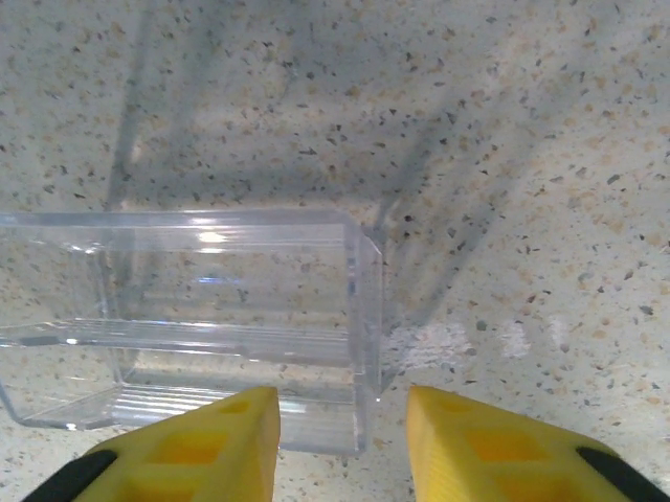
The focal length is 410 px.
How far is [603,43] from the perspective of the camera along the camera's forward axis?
11.0 cm

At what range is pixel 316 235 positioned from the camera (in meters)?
0.136

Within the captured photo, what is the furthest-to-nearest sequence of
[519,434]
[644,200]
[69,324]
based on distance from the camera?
[69,324]
[644,200]
[519,434]

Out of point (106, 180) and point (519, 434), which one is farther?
point (106, 180)

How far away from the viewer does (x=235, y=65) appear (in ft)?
0.414

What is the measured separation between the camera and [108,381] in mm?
167

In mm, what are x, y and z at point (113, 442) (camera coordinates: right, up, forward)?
(-36, -31, 66)

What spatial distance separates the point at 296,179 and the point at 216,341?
67 mm

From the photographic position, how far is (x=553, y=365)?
13.7cm

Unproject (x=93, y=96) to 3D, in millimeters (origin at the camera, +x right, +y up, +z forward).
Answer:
(-81, 53, 135)

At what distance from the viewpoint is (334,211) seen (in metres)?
0.134

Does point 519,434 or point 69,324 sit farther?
point 69,324

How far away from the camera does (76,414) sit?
170 mm

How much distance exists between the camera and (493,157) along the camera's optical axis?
0.122 m

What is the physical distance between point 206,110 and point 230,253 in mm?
48

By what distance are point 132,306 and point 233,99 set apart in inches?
3.41

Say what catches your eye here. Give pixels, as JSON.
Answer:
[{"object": "clear box", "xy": [210, 303]}]

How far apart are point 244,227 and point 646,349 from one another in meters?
0.138
